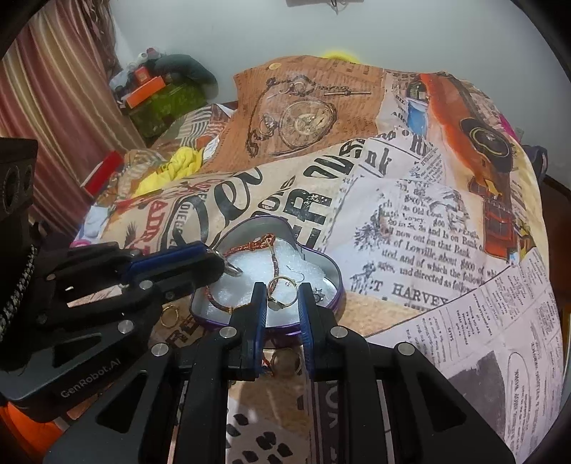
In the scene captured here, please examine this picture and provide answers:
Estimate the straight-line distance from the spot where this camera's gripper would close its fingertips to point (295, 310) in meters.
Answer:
0.015

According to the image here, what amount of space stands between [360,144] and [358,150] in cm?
2.6

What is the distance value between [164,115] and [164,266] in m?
1.521

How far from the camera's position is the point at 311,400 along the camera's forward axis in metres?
0.110

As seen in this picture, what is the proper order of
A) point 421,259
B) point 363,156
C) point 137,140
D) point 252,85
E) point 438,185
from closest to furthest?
point 421,259 → point 438,185 → point 363,156 → point 252,85 → point 137,140

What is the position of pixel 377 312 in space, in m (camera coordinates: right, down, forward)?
(0.071, 0.055, 0.138)

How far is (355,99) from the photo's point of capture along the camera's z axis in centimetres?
37.2

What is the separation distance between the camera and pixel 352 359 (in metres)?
0.063

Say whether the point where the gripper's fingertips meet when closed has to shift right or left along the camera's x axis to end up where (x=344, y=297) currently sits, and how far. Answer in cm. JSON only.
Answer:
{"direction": "right", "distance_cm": 4.8}

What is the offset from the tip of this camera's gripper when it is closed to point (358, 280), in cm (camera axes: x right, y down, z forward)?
(6.0, -0.3, 3.0)

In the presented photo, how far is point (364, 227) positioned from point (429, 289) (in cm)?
7.9

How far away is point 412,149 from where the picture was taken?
0.818 feet

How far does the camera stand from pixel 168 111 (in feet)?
3.900

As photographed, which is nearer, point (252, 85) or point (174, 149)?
point (252, 85)

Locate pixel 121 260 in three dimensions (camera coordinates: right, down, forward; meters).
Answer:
(-0.095, 0.015, 0.108)

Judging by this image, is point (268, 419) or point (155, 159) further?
point (155, 159)

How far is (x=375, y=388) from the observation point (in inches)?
1.93

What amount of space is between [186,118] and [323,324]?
3.788 ft

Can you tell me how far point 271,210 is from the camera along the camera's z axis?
0.215m

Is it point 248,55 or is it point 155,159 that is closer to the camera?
point 155,159

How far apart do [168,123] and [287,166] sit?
110.0cm

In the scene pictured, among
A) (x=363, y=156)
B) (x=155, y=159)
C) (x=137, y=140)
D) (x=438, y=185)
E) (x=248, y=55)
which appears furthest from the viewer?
(x=137, y=140)

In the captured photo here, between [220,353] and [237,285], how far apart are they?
3.43 inches

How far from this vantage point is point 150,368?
54mm

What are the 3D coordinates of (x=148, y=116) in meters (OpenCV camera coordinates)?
(-0.920, -0.845, 1.195)

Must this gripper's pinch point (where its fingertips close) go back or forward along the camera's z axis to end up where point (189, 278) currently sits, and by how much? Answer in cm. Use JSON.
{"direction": "back", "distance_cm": 2.1}

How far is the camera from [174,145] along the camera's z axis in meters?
0.860
